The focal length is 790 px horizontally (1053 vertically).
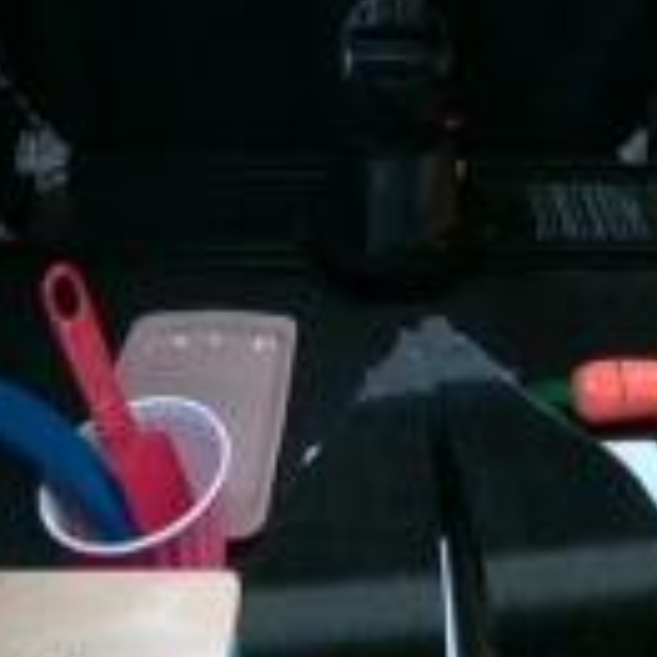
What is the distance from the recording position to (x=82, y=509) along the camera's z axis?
17.05 inches

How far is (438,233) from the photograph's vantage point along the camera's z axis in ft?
2.301

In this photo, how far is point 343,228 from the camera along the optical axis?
0.730 metres

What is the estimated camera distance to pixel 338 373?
24.70 inches

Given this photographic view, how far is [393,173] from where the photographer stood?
0.670m

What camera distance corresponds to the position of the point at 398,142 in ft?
2.200

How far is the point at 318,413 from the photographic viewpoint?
595 millimetres
